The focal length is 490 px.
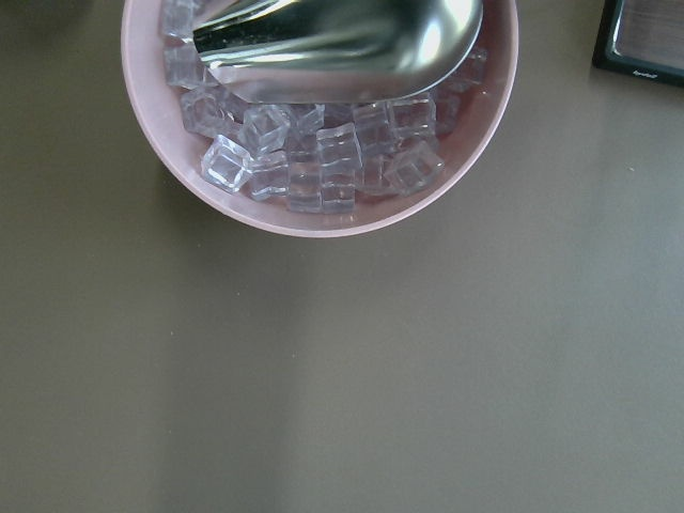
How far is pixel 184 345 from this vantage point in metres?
0.347

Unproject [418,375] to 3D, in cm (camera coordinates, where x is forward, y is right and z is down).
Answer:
(34.6, 5.3, 8.5)

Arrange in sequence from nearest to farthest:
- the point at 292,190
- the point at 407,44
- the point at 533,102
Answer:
the point at 407,44 < the point at 292,190 < the point at 533,102

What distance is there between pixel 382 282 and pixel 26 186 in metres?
0.259

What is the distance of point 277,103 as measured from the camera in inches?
11.30

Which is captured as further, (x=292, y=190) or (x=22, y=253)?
(x=22, y=253)

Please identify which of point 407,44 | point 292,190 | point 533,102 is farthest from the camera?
point 533,102

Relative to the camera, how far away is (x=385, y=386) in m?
0.347

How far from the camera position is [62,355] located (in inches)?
13.68

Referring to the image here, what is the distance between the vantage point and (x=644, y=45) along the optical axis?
0.334 metres

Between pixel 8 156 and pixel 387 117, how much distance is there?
267 millimetres

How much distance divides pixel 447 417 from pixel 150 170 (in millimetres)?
271

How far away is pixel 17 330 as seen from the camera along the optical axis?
34.7 centimetres

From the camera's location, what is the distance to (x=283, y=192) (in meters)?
0.295

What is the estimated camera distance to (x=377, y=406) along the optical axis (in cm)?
34.7

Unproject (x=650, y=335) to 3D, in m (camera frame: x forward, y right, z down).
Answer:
(0.346, 0.215, 0.056)

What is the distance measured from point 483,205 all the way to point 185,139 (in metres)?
0.201

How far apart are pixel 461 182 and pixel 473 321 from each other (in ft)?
0.320

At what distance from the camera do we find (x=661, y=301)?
34.5 cm

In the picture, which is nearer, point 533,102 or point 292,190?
point 292,190

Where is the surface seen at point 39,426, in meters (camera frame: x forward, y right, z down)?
(0.348, -0.215, 0.122)

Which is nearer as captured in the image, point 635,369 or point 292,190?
point 292,190

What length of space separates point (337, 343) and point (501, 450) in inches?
5.42
